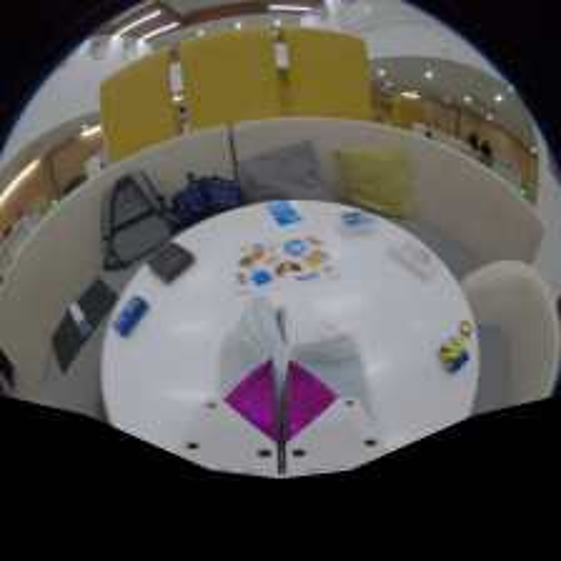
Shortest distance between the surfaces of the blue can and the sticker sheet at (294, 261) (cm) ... 20.3
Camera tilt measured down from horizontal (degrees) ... 48
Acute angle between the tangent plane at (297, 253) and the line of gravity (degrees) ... 88
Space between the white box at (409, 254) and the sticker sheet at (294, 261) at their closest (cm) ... 14.2
